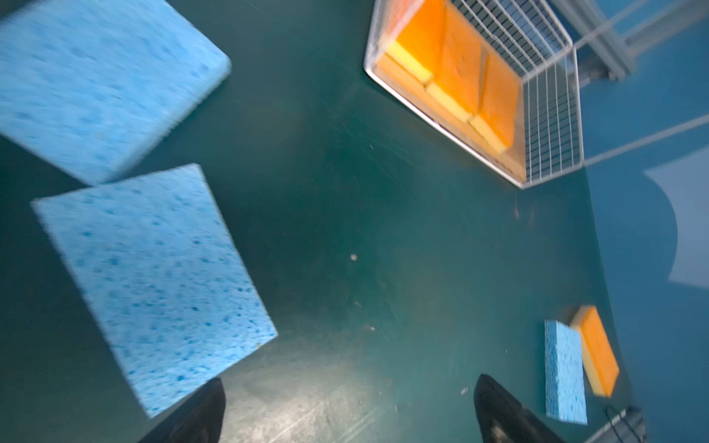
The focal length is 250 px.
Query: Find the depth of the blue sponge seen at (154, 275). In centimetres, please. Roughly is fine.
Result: 14 cm
